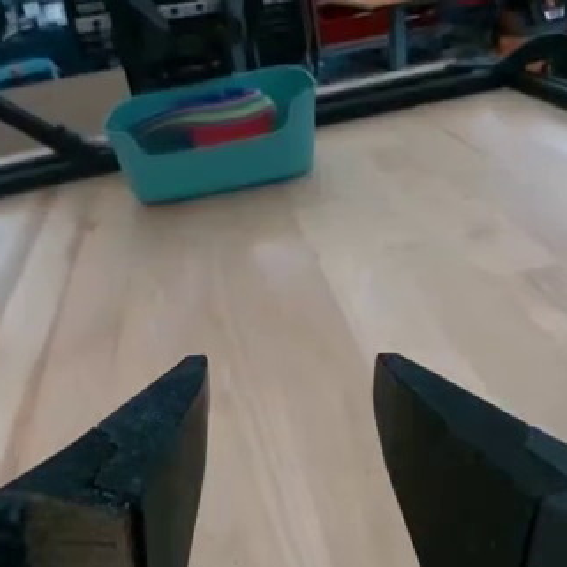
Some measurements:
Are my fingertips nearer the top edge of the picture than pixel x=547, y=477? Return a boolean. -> true
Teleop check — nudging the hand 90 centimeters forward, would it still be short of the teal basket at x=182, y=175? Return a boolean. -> false
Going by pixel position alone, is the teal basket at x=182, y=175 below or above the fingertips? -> above
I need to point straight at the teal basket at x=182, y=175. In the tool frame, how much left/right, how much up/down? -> left by 5.7 centimeters / down by 3.8 centimeters
